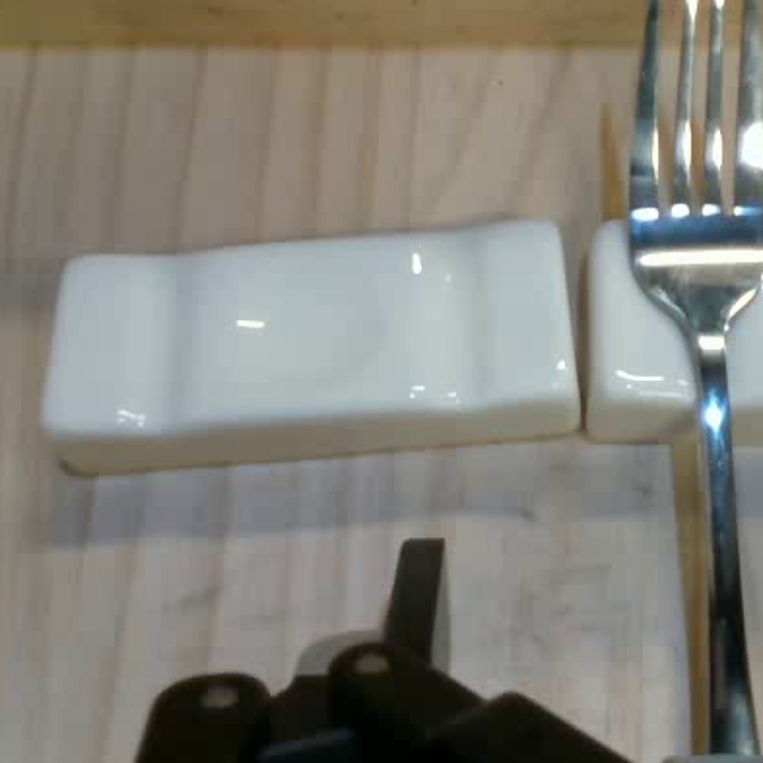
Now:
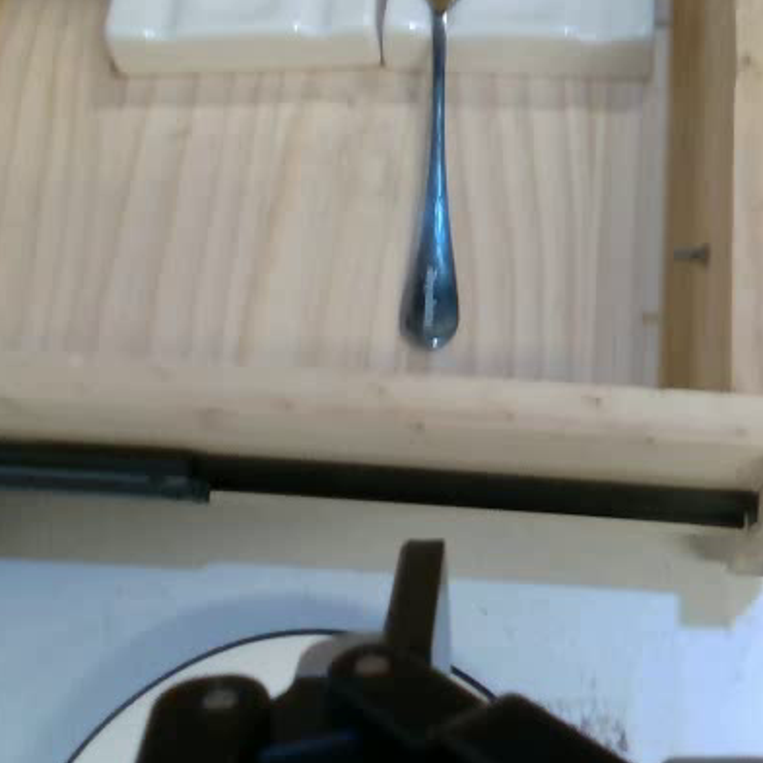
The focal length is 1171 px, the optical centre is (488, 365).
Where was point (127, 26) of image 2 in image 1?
[86, 404]
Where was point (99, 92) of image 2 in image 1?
[41, 508]
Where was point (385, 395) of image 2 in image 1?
out of view
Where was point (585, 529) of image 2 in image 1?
out of view
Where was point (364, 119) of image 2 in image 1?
[555, 550]
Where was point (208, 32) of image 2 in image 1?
[247, 410]
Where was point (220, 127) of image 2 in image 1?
[277, 578]
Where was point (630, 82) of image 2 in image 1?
out of view
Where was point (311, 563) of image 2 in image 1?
out of view
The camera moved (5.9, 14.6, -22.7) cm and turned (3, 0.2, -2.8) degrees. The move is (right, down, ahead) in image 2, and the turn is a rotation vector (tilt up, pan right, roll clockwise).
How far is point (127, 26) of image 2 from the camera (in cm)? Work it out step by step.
Same point in image 1: (86, 404)
Lens distortion: small
Corrected for the turn = (86, 404) rotated by (-3, -0.2, 2.8) degrees = (77, 446)
Parallax in y = 446 − 26 = 420 px
Pixels from centre = 446 − 365 = 81 px
Depth = (focal length × move down − pixels from centre × move ahead) ÷ parallax = (1171 × 14.6 − 81 × (-22.7)) ÷ 420 = (17096.6 − (-1838.7)) ÷ 420 = 18935.3 ÷ 420 = 45.1 cm
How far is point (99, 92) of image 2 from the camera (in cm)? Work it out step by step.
Same point in image 1: (41, 508)
Lens distortion: small
Corrected for the turn = (41, 508) rotated by (-3, -0.2, 2.8) degrees = (25, 549)
Parallax in y = 549 − 92 = 457 px
Pixels from centre = 549 − 365 = 184 px
Depth = (focal length × move down − pixels from centre × move ahead) ÷ parallax = (1171 × 14.6 − 184 × (-22.7)) ÷ 457 = (17096.6 − (-4176.8)) ÷ 457 = 21273.4 ÷ 457 = 46.6 cm
